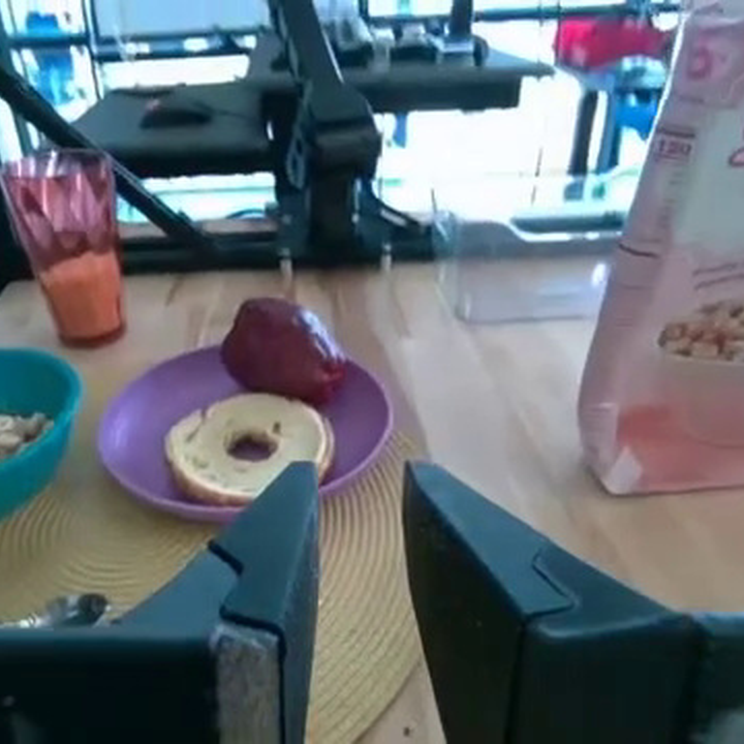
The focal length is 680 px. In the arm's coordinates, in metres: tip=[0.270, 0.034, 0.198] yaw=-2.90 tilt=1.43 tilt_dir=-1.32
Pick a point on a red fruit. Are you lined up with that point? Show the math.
Red fruit: at (282, 358)
Where the gripper would land, going straight down: below the picture
Gap right in the picture ≈ -0.030 m
Gap up in the picture ≈ 0.317 m
Picture right, in the arm's axes = (cos(yaw), sin(yaw)) = (cos(-2.90), sin(-2.90)) = (-0.971, -0.239)
Picture up, in the arm's axes = (-sin(yaw), cos(yaw)) = (0.239, -0.971)
Move = gap right · picture right + gap up · picture up = -0.030 · (-0.971, -0.239) + 0.317 · (0.239, -0.971) = (0.105, -0.301) m
Goal = tip + move = (0.270, 0.034) + (0.105, -0.301) = (0.375, -0.267) m
Length of the move = √(0.105² + (-0.301)²) = 0.319 m
Lined up (within 0.02 m)? 0.319 ≥ 0.02, so no
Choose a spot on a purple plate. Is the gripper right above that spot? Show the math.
Purple plate: at (187, 383)
Where the gripper would land, going straight down: below the picture
Gap right in the picture ≈ -0.105 m
Gap up in the picture ≈ 0.356 m
Picture right, in the arm's axes = (cos(yaw), sin(yaw)) = (cos(-2.90), sin(-2.90)) = (-0.971, -0.239)
Picture up, in the arm's axes = (-sin(yaw), cos(yaw)) = (0.239, -0.971)
Move = gap right · picture right + gap up · picture up = -0.105 · (-0.971, -0.239) + 0.356 · (0.239, -0.971) = (0.187, -0.321) m
Goal = tip + move = (0.270, 0.034) + (0.187, -0.321) = (0.457, -0.287) m
Length of the move = √(0.187² + (-0.321)²) = 0.371 m
Lined up (within 0.02 m)? 0.371 ≥ 0.02, so no
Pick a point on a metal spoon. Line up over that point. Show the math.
Metal spoon: at (71, 608)
Where the gripper would land, going straight down: below the picture
Gap right in the picture ≈ -0.138 m
Gap up in the picture ≈ 0.159 m
Picture right, in the arm's axes = (cos(yaw), sin(yaw)) = (cos(-2.90), sin(-2.90)) = (-0.971, -0.239)
Picture up, in the arm's axes = (-sin(yaw), cos(yaw)) = (0.239, -0.971)
Move = gap right · picture right + gap up · picture up = -0.138 · (-0.971, -0.239) + 0.159 · (0.239, -0.971) = (0.172, -0.121) m
Goal = tip + move = (0.270, 0.034) + (0.172, -0.121) = (0.442, -0.087) m
Length of the move = √(0.172² + (-0.121)²) = 0.210 m
Already lined up (within 0.02 m)? 0.210 ≥ 0.02, so no
